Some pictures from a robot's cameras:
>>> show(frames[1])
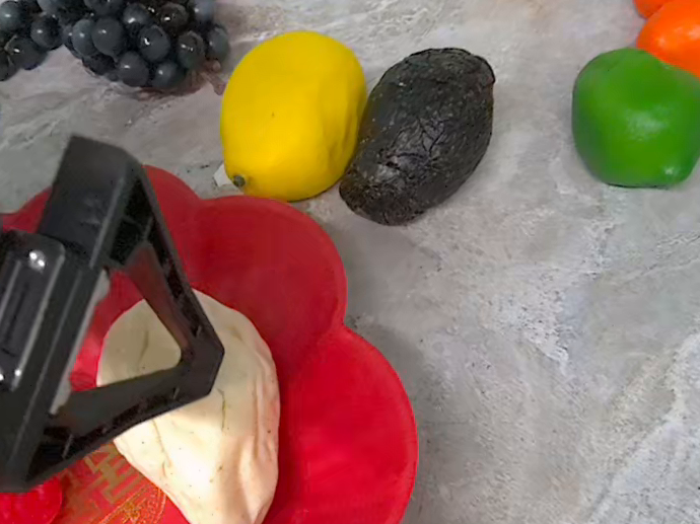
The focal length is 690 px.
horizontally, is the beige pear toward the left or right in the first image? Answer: left
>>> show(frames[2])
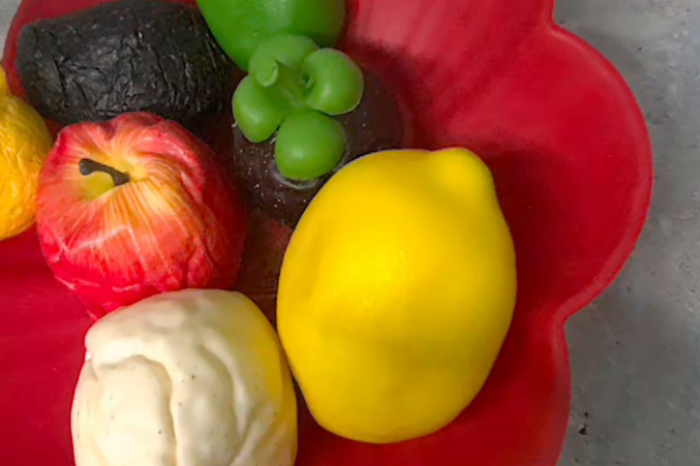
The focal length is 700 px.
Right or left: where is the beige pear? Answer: left
